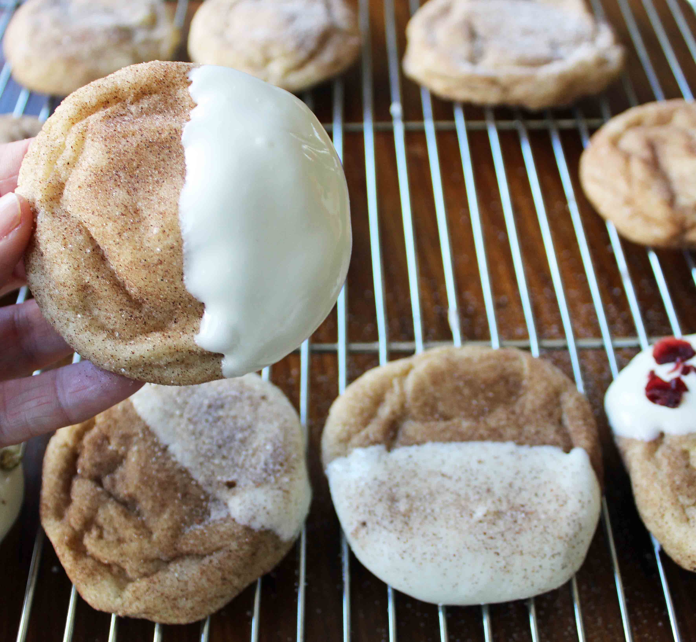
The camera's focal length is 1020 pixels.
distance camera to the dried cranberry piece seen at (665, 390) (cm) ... 31.6
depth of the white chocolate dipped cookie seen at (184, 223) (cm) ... 23.9
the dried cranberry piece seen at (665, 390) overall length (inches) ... 0.5
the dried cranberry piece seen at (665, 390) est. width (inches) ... 0.3
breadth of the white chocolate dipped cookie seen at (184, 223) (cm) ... 8.1
